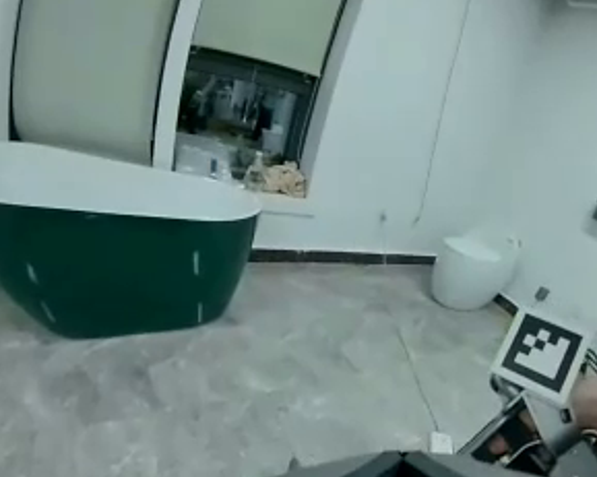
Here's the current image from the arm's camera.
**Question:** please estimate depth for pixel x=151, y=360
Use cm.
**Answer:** 116.4 cm

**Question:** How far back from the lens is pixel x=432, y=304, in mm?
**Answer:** 1934 mm

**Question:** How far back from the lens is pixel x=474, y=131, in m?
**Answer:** 2.102 m

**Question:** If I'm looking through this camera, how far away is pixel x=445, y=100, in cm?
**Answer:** 195.2 cm

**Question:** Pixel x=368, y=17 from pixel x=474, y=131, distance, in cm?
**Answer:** 112.7 cm

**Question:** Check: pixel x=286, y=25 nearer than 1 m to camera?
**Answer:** nope

